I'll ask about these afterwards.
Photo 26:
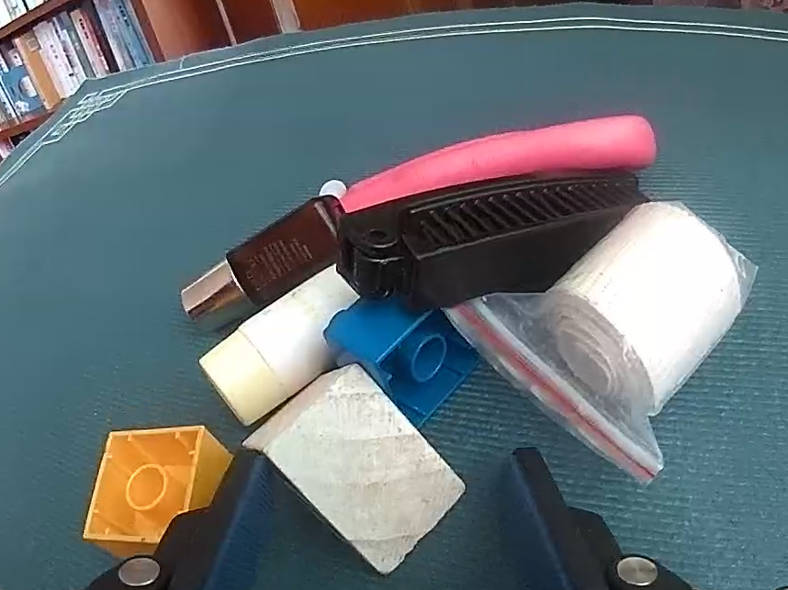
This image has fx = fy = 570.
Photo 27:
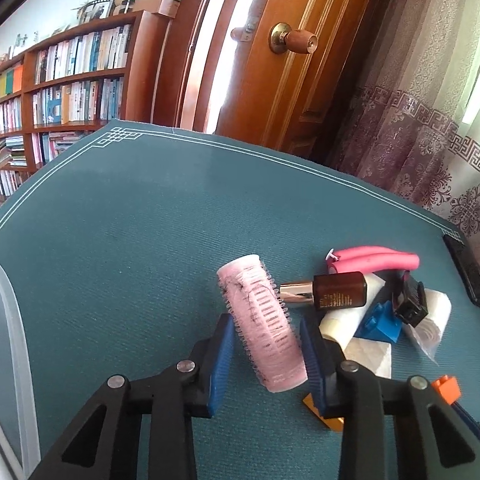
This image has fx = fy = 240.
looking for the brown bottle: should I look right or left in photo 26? left
